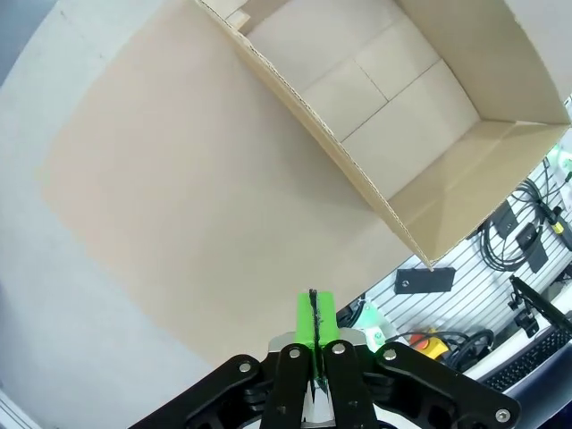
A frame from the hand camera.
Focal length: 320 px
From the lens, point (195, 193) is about 51.2 centimetres away.
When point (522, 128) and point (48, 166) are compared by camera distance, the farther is point (48, 166).
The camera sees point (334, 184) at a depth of 50.6 centimetres.
